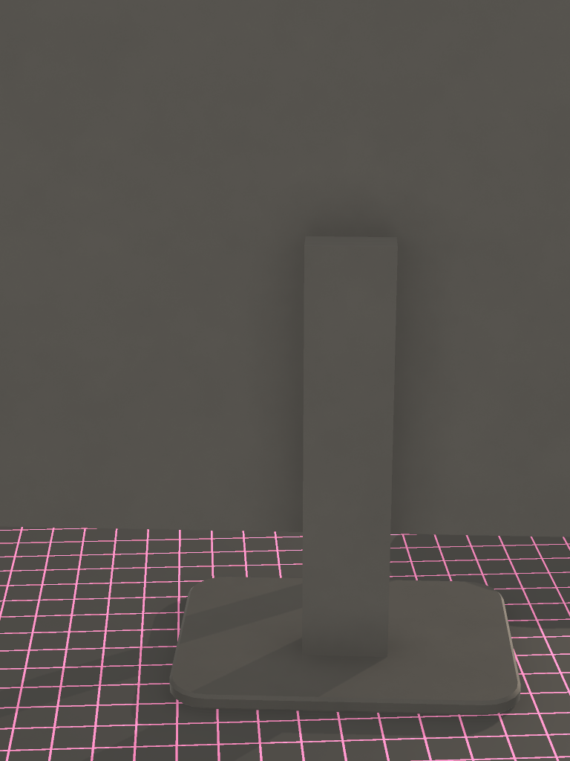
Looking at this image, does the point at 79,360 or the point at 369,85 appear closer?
the point at 369,85

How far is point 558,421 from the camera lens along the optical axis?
98.9 cm

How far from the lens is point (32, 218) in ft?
3.154

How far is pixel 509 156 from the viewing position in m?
0.937

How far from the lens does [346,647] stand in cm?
101.5

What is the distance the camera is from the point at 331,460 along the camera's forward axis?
97.5 centimetres

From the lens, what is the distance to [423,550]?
119.5cm

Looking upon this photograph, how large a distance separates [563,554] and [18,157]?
514 millimetres

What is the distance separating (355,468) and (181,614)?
0.197m

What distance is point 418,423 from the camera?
3.258 ft

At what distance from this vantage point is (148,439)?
39.53 inches

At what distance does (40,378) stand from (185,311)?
0.103 m

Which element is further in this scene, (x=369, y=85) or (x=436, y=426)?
(x=436, y=426)

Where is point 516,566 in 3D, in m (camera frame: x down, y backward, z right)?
(0.137, -1.168, 0.171)

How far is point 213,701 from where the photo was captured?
0.970 meters

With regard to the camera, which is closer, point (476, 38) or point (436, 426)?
point (476, 38)

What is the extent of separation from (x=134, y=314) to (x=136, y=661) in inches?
9.04

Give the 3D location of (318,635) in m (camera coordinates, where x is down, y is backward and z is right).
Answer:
(0.163, -1.013, 0.022)

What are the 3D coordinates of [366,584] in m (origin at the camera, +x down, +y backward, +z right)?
(0.129, -1.001, 0.051)

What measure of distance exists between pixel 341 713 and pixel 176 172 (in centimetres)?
34.4

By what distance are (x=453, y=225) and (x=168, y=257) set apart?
17.4 centimetres
